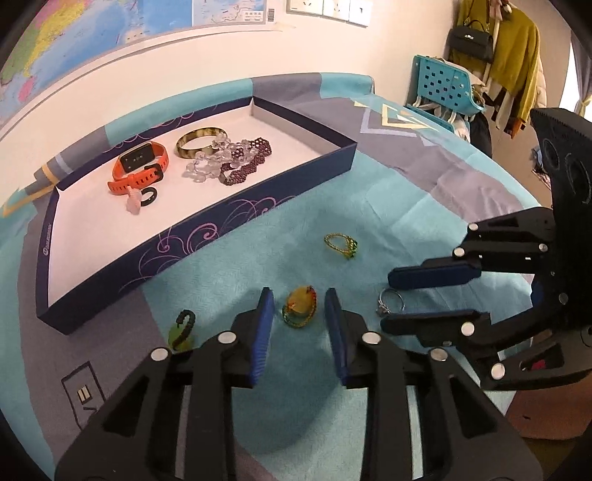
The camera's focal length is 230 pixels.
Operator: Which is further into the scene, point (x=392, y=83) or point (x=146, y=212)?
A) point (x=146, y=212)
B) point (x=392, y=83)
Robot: B)
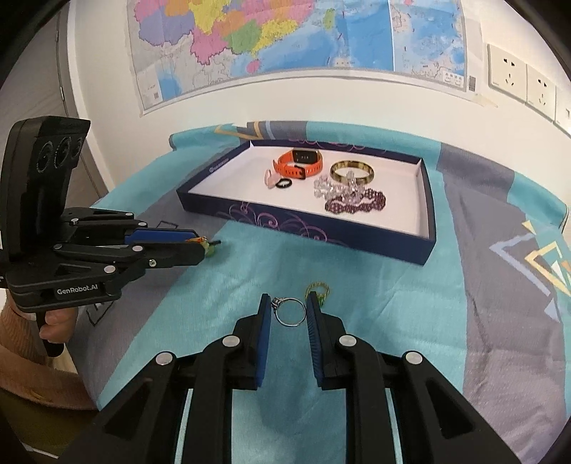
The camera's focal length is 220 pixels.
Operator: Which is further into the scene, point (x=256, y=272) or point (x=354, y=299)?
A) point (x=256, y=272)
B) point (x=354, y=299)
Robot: A)
